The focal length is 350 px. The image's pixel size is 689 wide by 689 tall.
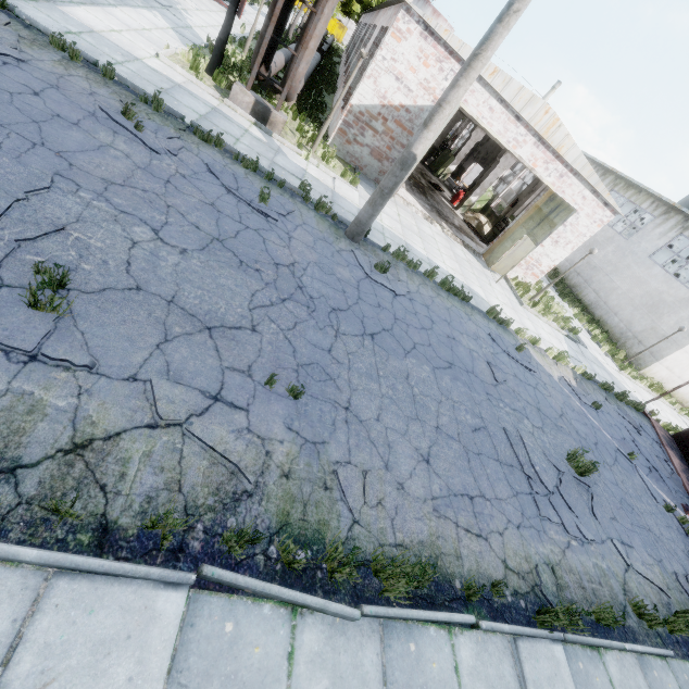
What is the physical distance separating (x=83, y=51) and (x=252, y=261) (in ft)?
20.5

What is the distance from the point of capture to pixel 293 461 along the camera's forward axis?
4.24m

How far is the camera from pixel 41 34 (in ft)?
23.6

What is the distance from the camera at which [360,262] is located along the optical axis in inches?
344

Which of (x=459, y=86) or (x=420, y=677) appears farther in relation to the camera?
(x=459, y=86)

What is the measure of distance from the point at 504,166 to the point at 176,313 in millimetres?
21038

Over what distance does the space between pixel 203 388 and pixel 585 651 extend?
21.1 feet

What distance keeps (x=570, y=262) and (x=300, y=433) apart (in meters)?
32.1

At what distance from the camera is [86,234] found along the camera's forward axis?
15.2 ft

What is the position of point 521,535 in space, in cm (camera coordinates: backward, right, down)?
(-576, 292, 316)

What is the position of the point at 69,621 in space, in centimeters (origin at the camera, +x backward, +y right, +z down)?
(-240, -189, 190)

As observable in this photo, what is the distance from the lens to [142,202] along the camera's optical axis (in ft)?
18.6

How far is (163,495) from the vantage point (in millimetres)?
3248

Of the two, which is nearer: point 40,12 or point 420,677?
point 420,677

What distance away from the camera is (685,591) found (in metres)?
7.68

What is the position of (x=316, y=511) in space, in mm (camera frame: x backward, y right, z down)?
(-4002, -319, 1918)

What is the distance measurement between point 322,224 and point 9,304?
6.84 meters

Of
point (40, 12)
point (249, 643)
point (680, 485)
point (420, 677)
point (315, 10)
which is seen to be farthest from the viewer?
point (680, 485)

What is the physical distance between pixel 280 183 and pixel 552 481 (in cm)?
942

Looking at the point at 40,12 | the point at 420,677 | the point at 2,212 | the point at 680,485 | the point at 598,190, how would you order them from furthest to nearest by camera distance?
1. the point at 598,190
2. the point at 680,485
3. the point at 40,12
4. the point at 2,212
5. the point at 420,677

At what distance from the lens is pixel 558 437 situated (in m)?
8.98

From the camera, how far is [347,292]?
757 centimetres

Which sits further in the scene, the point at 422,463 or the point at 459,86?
the point at 459,86
